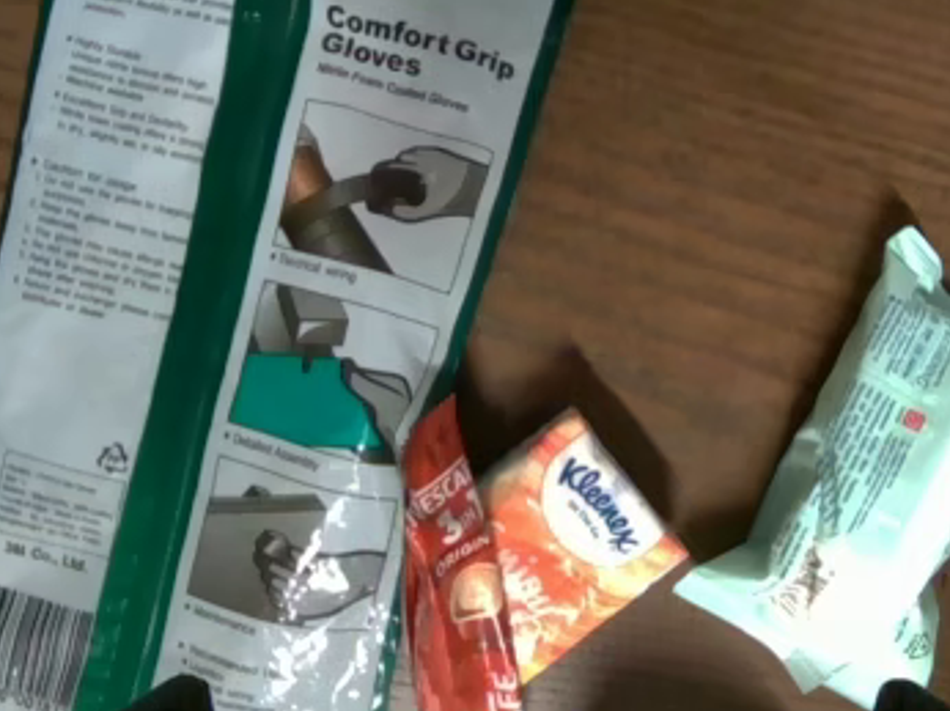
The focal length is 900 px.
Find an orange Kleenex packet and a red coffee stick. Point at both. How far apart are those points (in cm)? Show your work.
Orange Kleenex packet: at (586, 544), depth: about 24.3 cm
Red coffee stick: at (457, 619), depth: about 23.2 cm
Gap across the image: about 3.8 cm
Depth gap = 24.3 - 23.2 = 1.1 cm
Total distance = sqrt(gap across the image^2 + depth gap^2) = sqrt(3.8^2 + 1.1^2) = 4.0 cm
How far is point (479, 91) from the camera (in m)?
0.229
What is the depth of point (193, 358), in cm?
23.8
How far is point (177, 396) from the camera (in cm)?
23.8
